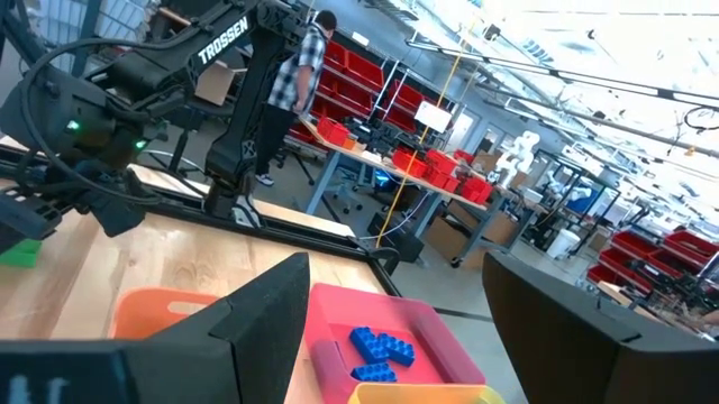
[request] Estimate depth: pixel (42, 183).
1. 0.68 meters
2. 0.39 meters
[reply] 2
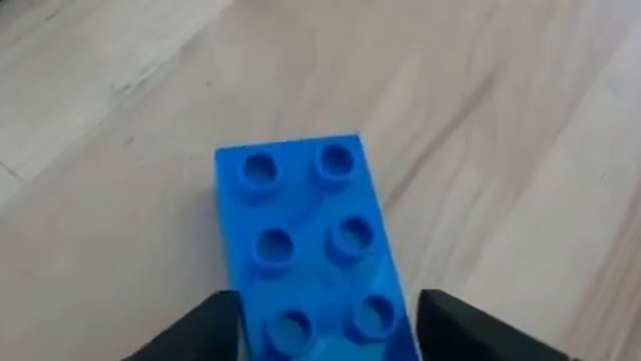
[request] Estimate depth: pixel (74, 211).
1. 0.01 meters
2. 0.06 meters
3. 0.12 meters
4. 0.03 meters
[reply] 3
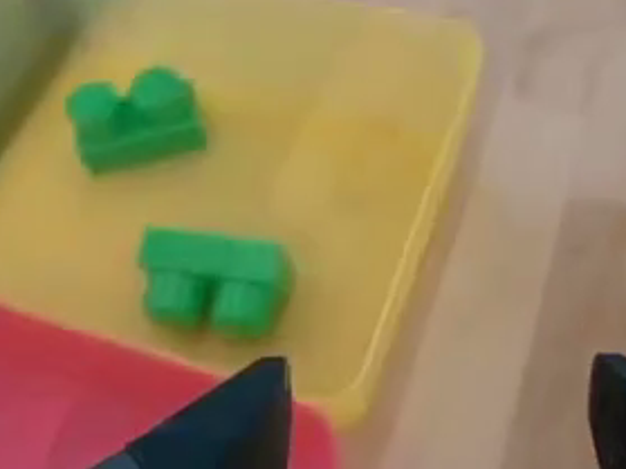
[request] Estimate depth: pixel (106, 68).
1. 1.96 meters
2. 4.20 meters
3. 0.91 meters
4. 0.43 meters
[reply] 4
